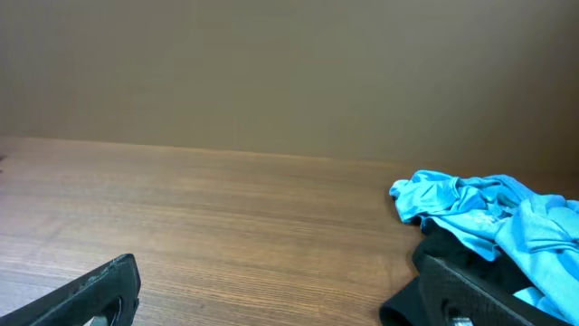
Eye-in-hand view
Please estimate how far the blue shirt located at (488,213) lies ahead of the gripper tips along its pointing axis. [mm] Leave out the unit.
242
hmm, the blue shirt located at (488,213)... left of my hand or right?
right
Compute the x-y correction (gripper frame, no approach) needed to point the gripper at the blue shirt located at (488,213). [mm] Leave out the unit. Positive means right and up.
257, -143
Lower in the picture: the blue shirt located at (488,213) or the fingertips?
the fingertips
